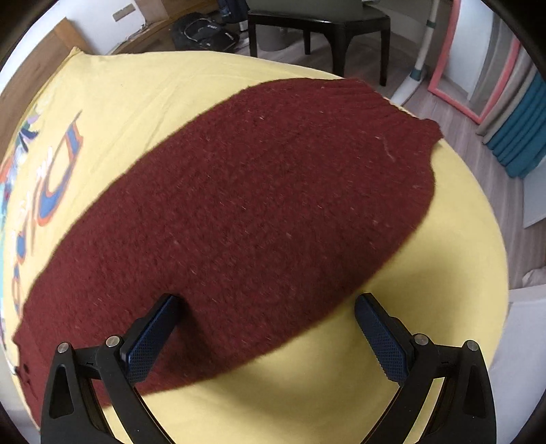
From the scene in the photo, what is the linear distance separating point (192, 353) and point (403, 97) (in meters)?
1.263

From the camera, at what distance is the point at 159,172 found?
0.445 feet

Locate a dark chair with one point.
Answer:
(317, 27)

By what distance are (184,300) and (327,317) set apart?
81mm

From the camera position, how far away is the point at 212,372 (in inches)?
3.95

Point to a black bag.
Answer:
(204,30)

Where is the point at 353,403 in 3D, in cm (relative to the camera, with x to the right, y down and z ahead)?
(5.0, 10.0, 8.7)

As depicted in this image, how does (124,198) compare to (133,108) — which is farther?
(133,108)

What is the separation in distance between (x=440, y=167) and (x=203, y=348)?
8.21 inches

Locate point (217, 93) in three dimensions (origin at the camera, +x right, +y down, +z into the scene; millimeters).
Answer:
(-49, -132, 162)

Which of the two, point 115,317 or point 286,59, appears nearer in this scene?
point 115,317

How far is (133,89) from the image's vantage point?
201 mm

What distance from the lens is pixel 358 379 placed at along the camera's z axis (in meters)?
0.092

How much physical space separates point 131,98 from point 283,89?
0.682ft

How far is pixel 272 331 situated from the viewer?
0.336ft

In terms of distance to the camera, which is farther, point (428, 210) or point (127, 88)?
point (127, 88)

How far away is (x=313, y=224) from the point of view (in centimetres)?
11.3

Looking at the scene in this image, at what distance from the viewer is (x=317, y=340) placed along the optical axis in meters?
0.101

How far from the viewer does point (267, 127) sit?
13.3 cm
